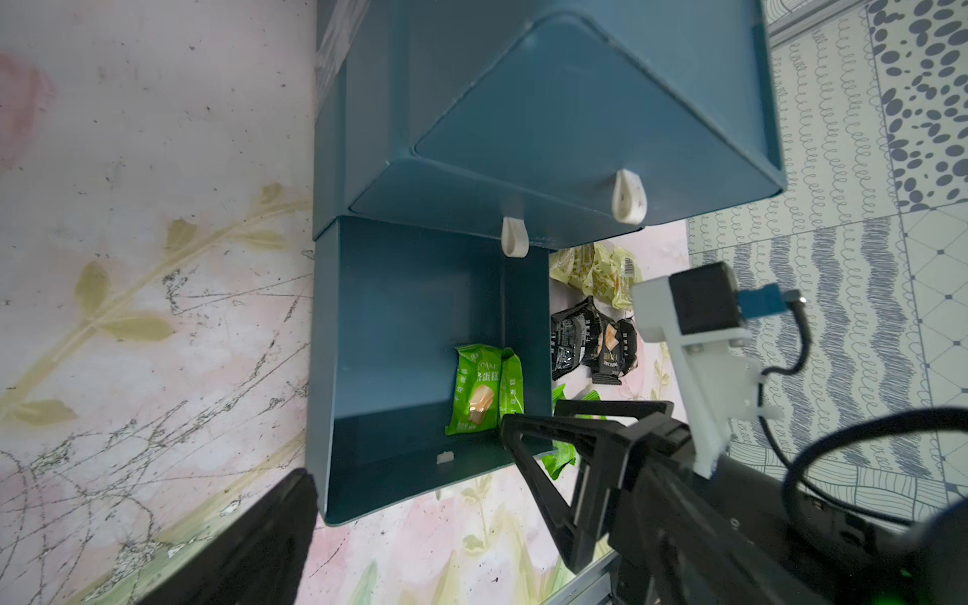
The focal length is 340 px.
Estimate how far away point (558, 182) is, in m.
0.16
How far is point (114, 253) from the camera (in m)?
0.18
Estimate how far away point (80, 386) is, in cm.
17.3
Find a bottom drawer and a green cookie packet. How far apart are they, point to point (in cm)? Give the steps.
Bottom drawer: pixel (415, 293), depth ~ 28.8 cm
Green cookie packet: pixel (479, 358), depth ~ 30.0 cm
Offset in the image plane ~ 7.6 cm
Depth offset = 30.0 - 28.8 = 1.2 cm
Straight-line distance = sqrt(offset in the image plane**2 + depth offset**2) = sqrt(7.6**2 + 1.2**2) = 7.7 cm
